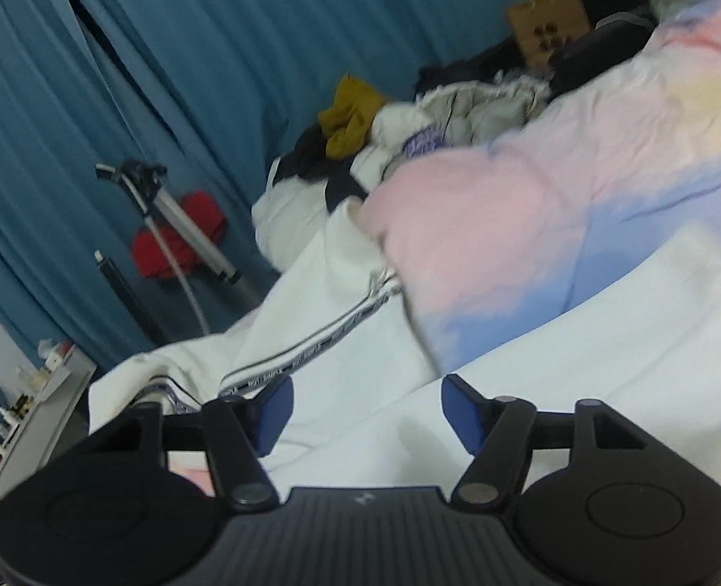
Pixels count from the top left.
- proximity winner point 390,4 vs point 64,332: point 390,4
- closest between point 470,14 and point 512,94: point 512,94
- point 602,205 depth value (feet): 0.9
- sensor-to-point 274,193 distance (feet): 4.3
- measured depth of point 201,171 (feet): 4.7
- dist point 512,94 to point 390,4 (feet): 2.3
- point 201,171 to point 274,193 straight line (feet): 1.3
